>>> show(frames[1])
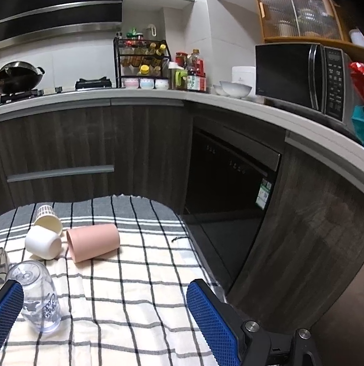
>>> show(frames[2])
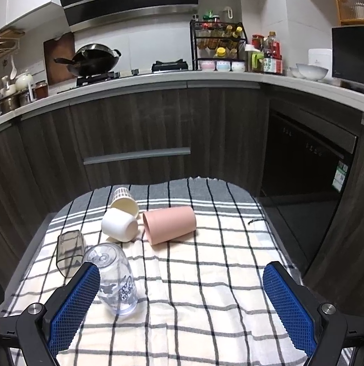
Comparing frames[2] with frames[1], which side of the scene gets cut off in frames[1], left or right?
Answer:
left
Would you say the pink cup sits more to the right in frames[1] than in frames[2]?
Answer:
no
